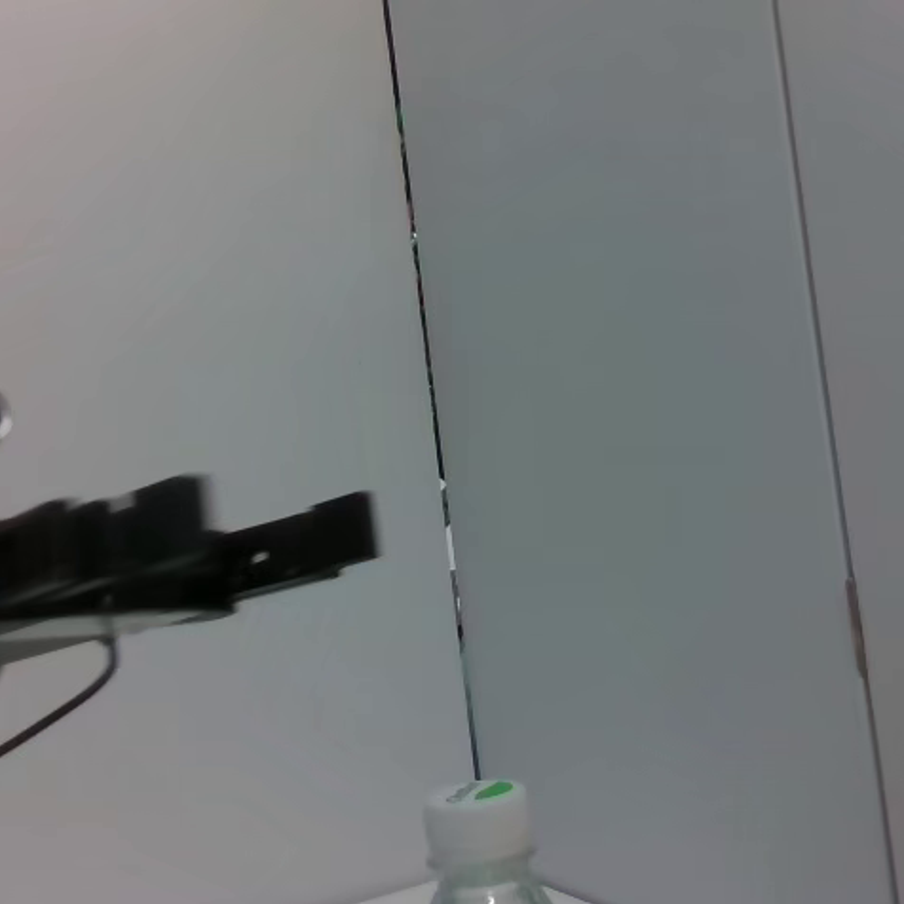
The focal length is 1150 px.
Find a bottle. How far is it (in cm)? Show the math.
Pixel: (475, 821)
Endpoints: (430, 851), (532, 844)
Apparent size = sqrt((532 - 430)**2 + (851 - 844)**2) = 102 px
Physical size ~ 3.0 cm
Depth = focal length * physical size / apparent size = 1150 * 3.0 / 102 = 33.8 cm
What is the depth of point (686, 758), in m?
0.677
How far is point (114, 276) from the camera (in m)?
0.805
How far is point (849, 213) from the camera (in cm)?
54.5
